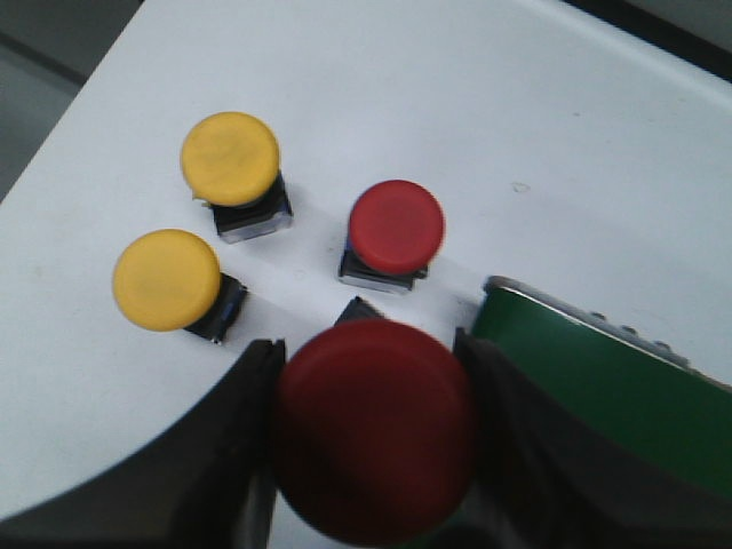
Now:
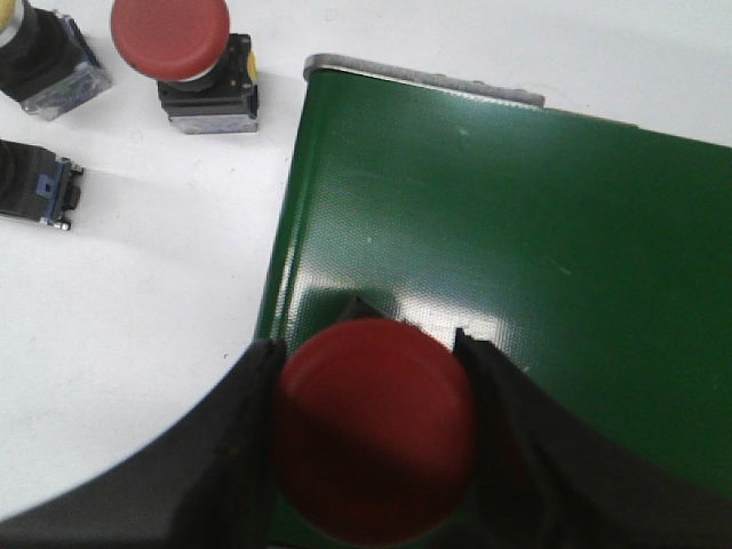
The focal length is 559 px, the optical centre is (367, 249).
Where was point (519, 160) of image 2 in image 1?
[656, 408]
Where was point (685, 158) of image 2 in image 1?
out of view
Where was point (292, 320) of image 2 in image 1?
hidden
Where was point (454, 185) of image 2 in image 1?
[598, 417]
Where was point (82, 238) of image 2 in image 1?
[229, 353]
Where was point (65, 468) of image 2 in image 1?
out of view
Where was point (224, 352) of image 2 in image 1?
hidden
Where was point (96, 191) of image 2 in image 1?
[252, 314]
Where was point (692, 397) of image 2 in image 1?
out of view
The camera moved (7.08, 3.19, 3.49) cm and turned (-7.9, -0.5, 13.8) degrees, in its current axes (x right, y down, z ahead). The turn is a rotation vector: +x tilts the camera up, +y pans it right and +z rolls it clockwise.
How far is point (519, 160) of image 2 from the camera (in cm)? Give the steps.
Same point in image 1: (656, 408)
Lens distortion: small
With the camera's turn undone = (656, 408) rotated by (7.9, 0.5, -13.8) degrees = (676, 257)
Parallax in x = 676 − 519 = 157 px
Pixels from centre = 676 − 367 = 309 px
Depth = (focal length × move right − pixels from centre × move ahead) / parallax = (559 × 7.08 − 309 × 3.49) / 157 = (3957.72 − 1078.41) / 157 = 2879.31 / 157 = 18.3 cm
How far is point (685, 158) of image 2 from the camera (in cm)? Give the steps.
Same point in image 1: out of view, so can't triangulate
Depth ≈ 18.7 cm
